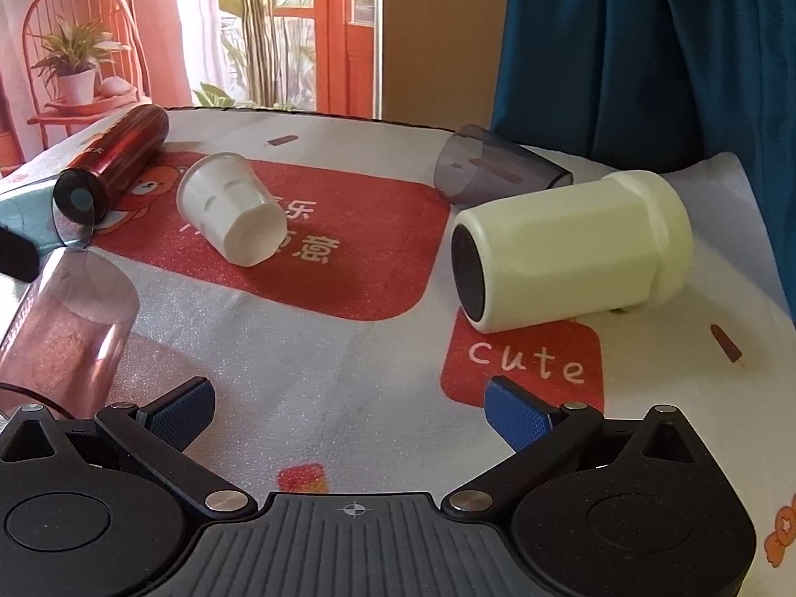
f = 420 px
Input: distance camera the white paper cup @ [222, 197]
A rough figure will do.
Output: It's roughly 26 cm from the lens.
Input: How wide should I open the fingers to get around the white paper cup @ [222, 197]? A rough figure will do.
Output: About 5 cm across.
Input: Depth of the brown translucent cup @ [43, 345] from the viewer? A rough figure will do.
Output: 16 cm or so.
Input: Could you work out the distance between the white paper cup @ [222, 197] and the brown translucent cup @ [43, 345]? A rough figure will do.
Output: It comes to 15 cm.
